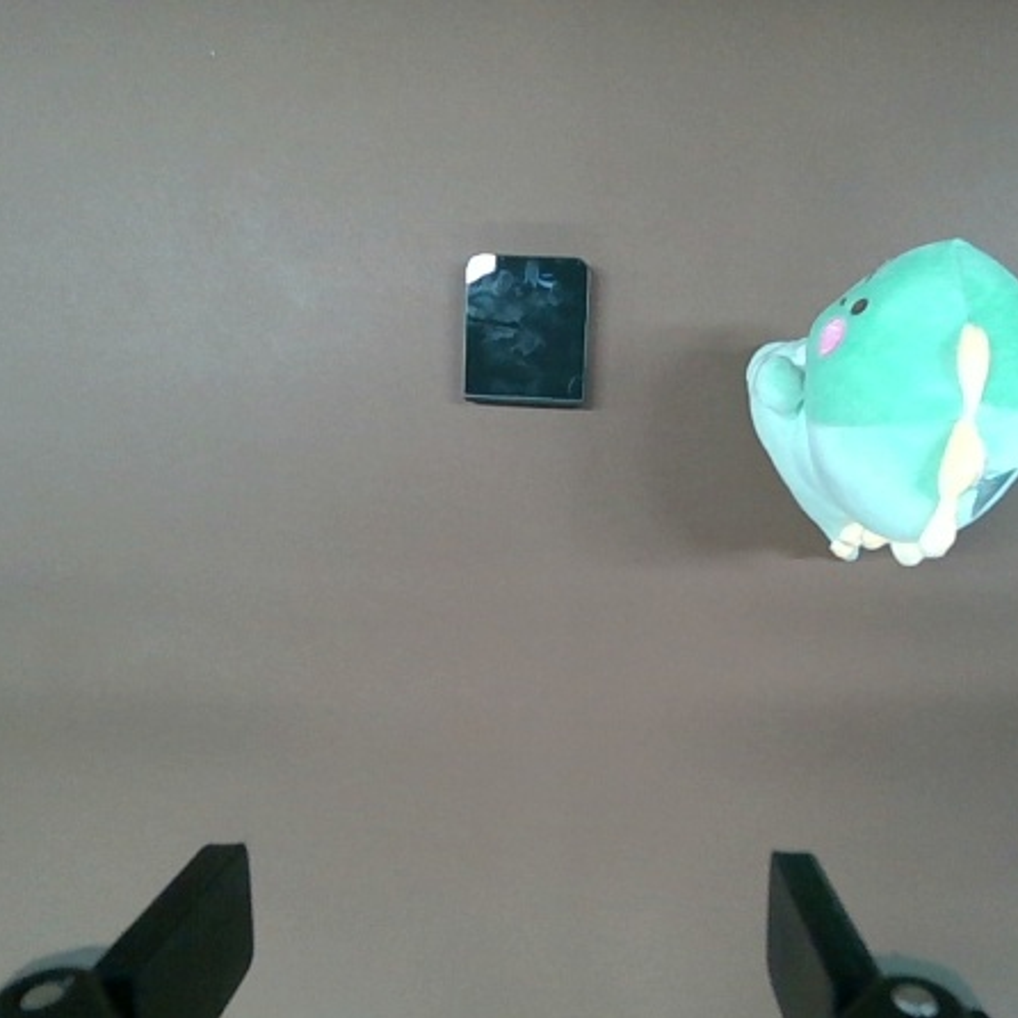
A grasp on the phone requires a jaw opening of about seven centimetres.
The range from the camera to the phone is fifty-two centimetres.
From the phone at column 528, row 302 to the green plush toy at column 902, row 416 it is twenty-five centimetres.
